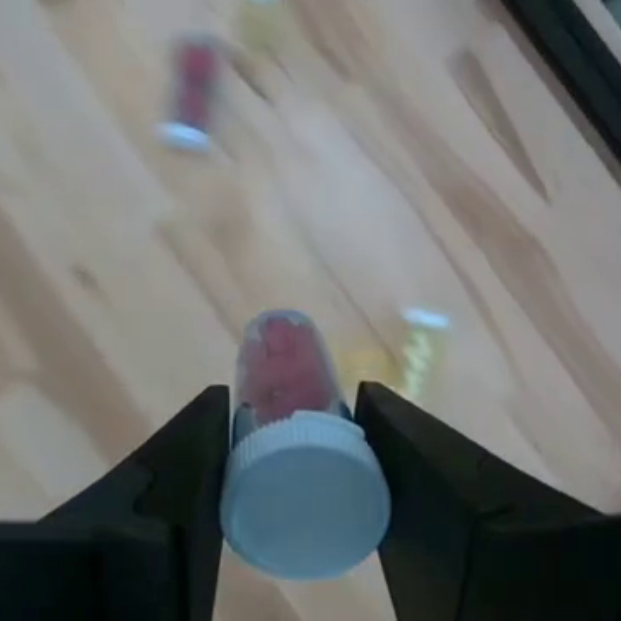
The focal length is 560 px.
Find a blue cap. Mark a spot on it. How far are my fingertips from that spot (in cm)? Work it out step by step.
Where the fingertips would meet: at (288, 408), depth ≈ 10.9 cm
Blue cap: at (304, 490), depth ≈ 8.1 cm
Forward = object depth - fingertip depth = 8.1 - 10.9 = -2.8 cm
Right of the fingertips ≈ 0.0 cm
Down from the fingertips ≈ 0.7 cm
Distance = √(forward² + right² + down²) = √((-2.8)² + 0.0² + 0.7²) = 2.9 cm
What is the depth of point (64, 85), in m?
0.35
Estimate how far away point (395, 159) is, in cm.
33.5
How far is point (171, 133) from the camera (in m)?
0.34
